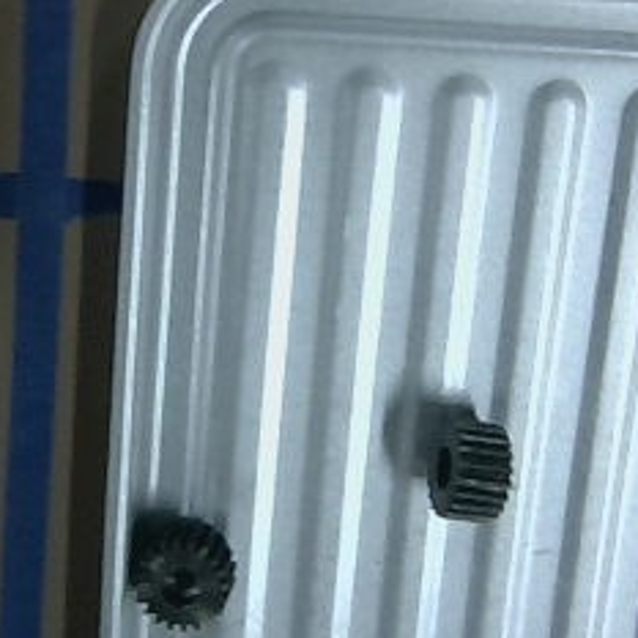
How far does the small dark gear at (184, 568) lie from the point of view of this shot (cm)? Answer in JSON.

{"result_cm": 28.2}

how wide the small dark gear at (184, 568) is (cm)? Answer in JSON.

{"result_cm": 2.3}

